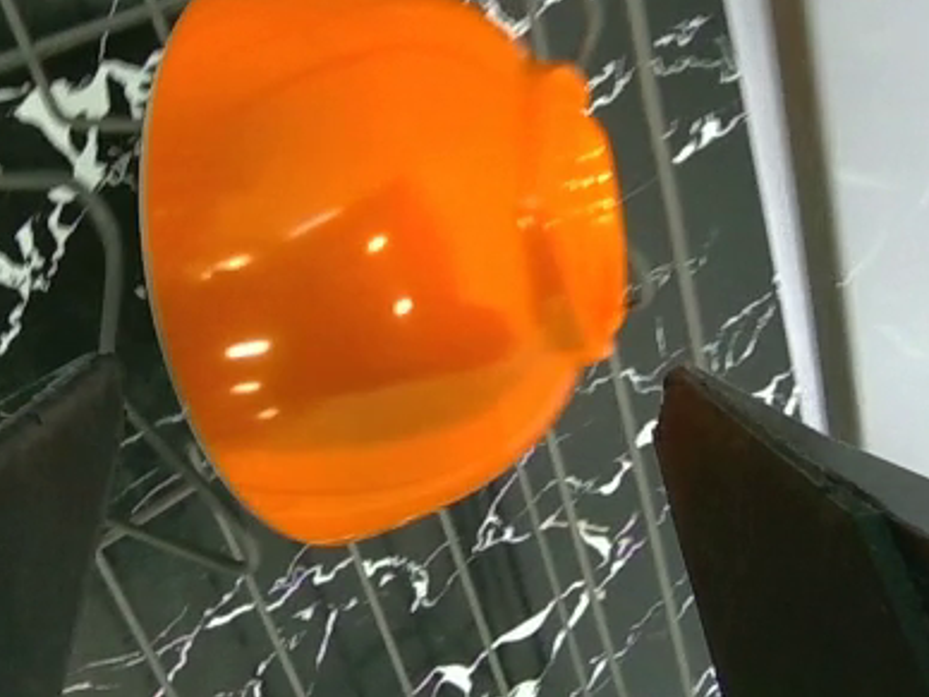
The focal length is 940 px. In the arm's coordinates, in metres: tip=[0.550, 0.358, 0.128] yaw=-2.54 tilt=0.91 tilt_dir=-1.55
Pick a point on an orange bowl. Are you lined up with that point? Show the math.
Orange bowl: pixel (386, 250)
Going straight down, the gripper lands at: (381, 383)
Offset right in the image ≈ 0.001 m
Offset up in the image ≈ 0.021 m
Image right, in the arm's axes = (cos(yaw), sin(yaw)) = (cos(-2.54), sin(-2.54)) = (-0.824, -0.566)
Image up, in the arm's axes = (-sin(yaw), cos(yaw)) = (0.566, -0.824)
Move = offset right · image right + offset up · image up = 0.001 · (-0.824, -0.566) + 0.021 · (0.566, -0.824) = (0.011, -0.018) m
Goal = tip + move = (0.550, 0.358) + (0.011, -0.018) = (0.561, 0.340) m
Length of the move = √(0.011² + (-0.018)²) = 0.021 m
Lined up (within 0.02 m)? 0.021 ≥ 0.02, so no
